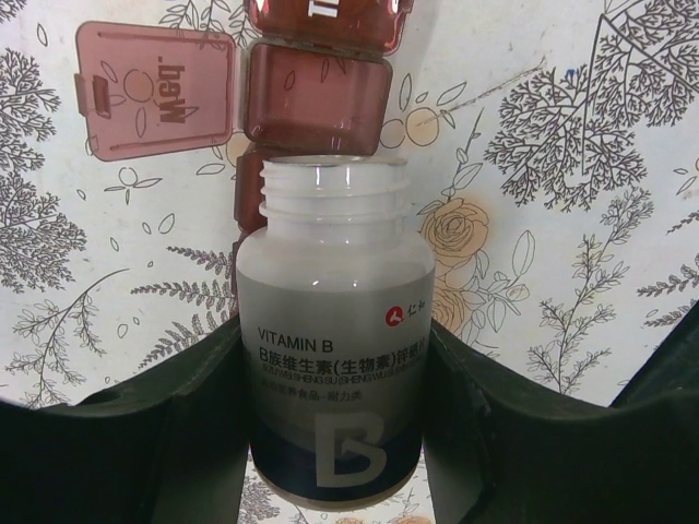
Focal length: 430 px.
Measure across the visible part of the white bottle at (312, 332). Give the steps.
Physical size ~ 4.5 cm
Edges: (243, 332), (428, 332)
Size in pixels = 428 - 243 = 185 px
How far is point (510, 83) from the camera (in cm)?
13.4
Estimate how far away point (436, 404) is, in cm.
10.5
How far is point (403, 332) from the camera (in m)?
0.096
